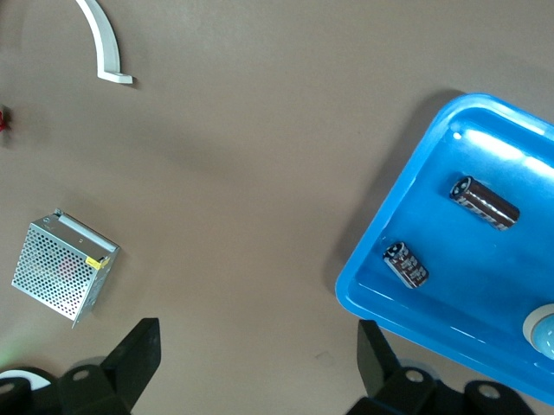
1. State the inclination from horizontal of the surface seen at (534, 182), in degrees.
1
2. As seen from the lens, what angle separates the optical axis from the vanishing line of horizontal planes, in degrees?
70
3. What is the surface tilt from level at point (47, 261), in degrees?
1
